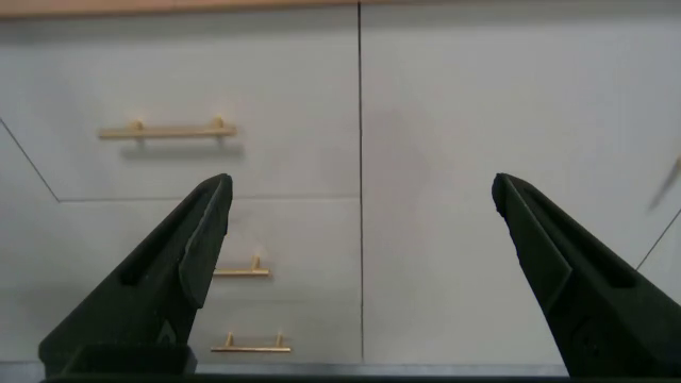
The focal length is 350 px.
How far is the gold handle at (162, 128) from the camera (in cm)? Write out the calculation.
Physical size ≈ 14.8 cm
Opposite edges: (100, 130), (234, 126)
Size in the image = √((234 - 100)² + (130 - 126)²) = 134 px
Distance from the camera = focal length × physical size / size in the image = 350 × 14.8 / 134 = 38.7 cm
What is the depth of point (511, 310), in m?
0.62
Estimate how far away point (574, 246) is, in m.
0.09
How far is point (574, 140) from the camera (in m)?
0.38
